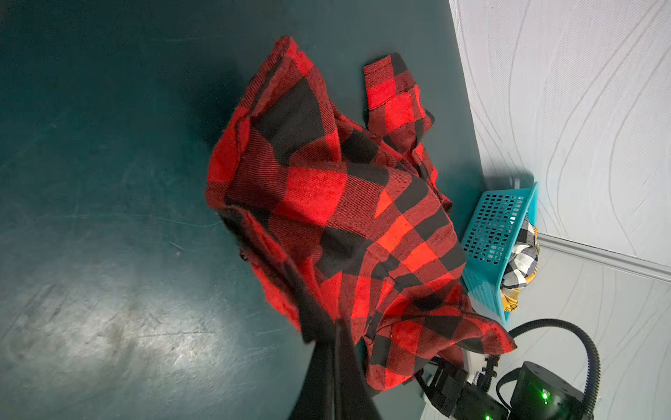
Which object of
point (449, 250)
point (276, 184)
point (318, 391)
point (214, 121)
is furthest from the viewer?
point (449, 250)

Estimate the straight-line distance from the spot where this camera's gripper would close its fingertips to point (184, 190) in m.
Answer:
0.13

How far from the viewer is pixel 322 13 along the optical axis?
0.644ft

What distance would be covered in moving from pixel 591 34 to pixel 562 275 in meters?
0.62

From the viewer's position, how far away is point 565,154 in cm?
43.2

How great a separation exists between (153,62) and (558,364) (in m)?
0.91

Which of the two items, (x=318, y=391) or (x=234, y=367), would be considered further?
(x=234, y=367)

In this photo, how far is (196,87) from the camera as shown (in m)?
0.15

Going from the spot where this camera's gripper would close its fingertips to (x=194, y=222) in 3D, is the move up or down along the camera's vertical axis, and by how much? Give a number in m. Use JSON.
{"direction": "up", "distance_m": 0.039}

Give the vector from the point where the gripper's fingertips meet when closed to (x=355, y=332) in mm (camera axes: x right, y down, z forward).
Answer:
(23, 62, 129)

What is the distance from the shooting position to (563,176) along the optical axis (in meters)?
0.48

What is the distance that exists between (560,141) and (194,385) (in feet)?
2.02

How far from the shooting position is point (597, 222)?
0.53m

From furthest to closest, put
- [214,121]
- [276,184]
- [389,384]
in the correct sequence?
[389,384]
[214,121]
[276,184]

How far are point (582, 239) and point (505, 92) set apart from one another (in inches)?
19.86

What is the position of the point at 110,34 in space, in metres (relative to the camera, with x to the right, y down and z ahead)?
(-0.114, -0.082, 0.120)

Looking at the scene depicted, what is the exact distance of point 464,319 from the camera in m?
0.28

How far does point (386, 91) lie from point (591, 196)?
1.763 feet

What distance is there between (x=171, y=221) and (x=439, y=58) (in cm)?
37.5

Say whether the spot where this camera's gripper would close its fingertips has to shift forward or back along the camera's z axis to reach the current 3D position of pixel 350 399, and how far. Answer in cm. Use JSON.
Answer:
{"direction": "back", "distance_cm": 3.4}

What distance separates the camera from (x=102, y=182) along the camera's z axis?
5.12 inches

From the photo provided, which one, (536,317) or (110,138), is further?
(536,317)

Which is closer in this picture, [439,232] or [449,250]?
[439,232]

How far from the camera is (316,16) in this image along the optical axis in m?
0.19

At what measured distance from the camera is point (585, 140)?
39.3 cm

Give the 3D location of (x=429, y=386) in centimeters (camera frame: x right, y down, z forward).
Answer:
(15.5, 27.3, 37.7)

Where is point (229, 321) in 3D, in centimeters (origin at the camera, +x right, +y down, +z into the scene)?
(-8.8, 9.4, 20.1)
